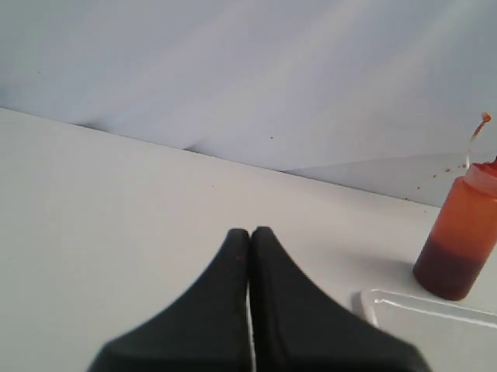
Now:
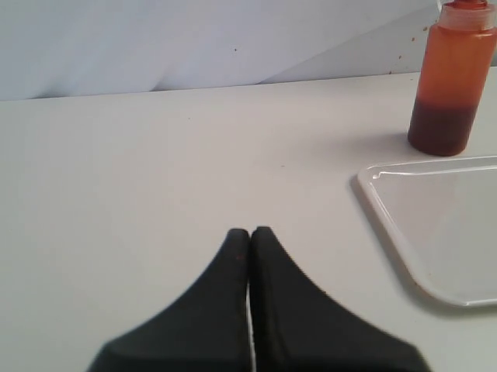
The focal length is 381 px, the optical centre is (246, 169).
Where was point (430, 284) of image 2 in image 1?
out of view
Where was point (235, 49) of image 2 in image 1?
[272, 137]
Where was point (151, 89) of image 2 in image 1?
[185, 148]
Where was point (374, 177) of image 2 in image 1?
[376, 301]
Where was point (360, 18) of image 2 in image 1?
[390, 144]
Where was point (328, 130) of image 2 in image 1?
[339, 238]
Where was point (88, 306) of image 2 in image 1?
[76, 354]
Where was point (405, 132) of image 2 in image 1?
[412, 263]
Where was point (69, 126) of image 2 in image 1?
[102, 162]
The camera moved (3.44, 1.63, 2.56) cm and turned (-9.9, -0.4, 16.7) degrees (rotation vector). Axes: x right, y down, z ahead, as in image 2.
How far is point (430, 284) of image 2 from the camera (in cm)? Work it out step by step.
In image 1: out of view, so can't triangulate
Estimated depth ≈ 31.6 cm
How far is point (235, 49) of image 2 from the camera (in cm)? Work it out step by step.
In image 1: (272, 137)
Lens distortion: small
Without the rotation = (272, 137) rotated by (9.9, 0.4, -16.7) degrees = (255, 63)
Parallax in x = 255 - 235 = 20 px
Pixels from centre = 255 - 246 = 9 px
Depth = (focal length · move right - pixels from centre · move ahead) / parallax = (381 · 3.44 - 9 · 2.56) / 20 = (1310.64 - 23.04) / 20 = 1287.6 / 20 = 64.4 cm
